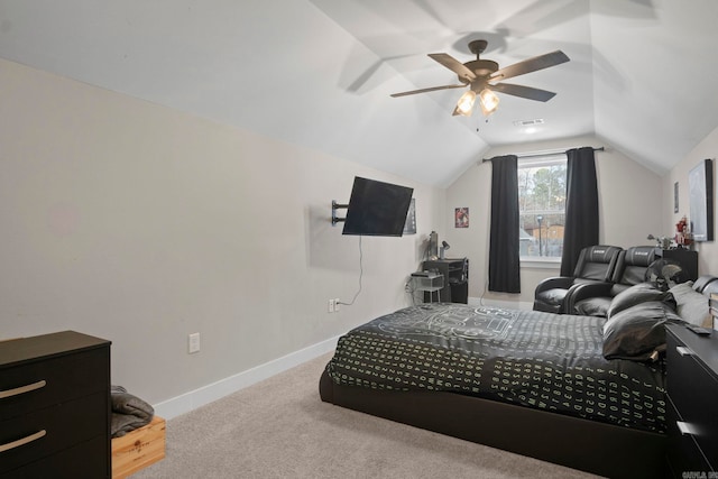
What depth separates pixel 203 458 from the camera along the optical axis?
199cm

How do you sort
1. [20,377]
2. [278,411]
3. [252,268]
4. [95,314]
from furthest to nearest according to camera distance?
[252,268], [278,411], [95,314], [20,377]

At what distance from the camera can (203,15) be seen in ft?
6.56

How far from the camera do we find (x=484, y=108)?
9.08 ft

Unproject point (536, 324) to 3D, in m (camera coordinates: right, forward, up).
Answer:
(1.29, 2.81, -0.62)

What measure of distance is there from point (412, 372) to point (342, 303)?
188 cm

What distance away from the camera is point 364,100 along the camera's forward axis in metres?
3.34

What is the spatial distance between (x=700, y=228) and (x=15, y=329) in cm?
460

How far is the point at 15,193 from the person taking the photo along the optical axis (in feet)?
5.89

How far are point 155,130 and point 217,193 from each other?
56cm

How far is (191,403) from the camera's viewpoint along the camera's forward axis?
254cm

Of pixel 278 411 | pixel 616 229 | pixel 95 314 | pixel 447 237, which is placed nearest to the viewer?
pixel 95 314

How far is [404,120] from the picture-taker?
3971 mm

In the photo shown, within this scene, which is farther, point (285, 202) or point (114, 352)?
point (285, 202)

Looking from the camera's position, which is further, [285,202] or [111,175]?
[285,202]

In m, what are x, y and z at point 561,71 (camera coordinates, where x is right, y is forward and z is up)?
(1.61, 3.09, 1.34)

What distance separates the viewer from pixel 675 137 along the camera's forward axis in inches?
135

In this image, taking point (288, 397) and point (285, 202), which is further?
point (285, 202)

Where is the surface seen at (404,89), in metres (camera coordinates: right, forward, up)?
(0.41, 3.46, 1.34)

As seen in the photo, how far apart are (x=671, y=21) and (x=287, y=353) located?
3.34 metres

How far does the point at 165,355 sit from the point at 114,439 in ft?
2.09

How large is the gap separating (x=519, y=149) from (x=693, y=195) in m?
2.60

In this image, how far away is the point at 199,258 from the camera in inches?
103
